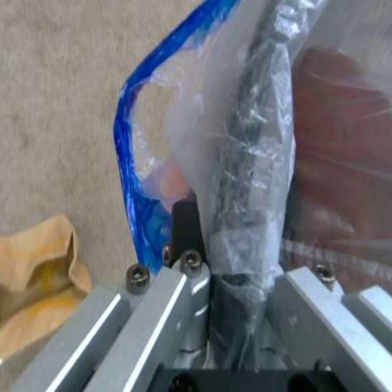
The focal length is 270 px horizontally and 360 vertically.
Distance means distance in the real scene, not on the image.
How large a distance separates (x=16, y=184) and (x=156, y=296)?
0.396 metres

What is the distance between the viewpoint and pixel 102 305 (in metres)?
0.076

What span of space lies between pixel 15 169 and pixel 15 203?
37 mm

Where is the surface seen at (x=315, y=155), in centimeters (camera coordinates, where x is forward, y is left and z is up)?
(20.2, -8.9, 2.3)

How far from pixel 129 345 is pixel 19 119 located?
1.402ft

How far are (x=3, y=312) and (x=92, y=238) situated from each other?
0.446ft

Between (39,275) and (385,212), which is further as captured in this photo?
(39,275)

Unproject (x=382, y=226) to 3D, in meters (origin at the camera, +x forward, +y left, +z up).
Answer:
(0.188, -0.130, -0.016)

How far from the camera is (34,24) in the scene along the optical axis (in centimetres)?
41.3

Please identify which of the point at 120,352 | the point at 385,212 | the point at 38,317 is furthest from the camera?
the point at 38,317

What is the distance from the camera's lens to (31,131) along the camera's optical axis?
1.297ft

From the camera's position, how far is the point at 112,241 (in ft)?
1.410

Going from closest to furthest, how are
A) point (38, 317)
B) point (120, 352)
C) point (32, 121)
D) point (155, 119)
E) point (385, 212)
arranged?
point (120, 352), point (385, 212), point (38, 317), point (32, 121), point (155, 119)

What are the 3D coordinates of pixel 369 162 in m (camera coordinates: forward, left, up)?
(0.189, -0.121, 0.018)

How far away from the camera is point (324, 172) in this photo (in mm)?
202

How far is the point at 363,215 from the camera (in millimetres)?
194

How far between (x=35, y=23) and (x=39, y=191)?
20.5 cm

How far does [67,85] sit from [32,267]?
224 mm

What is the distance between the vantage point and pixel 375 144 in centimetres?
18.6

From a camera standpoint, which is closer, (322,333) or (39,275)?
(322,333)

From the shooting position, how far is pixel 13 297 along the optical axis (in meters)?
0.352

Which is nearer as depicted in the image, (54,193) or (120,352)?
(120,352)

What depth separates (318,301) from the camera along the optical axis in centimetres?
7.4
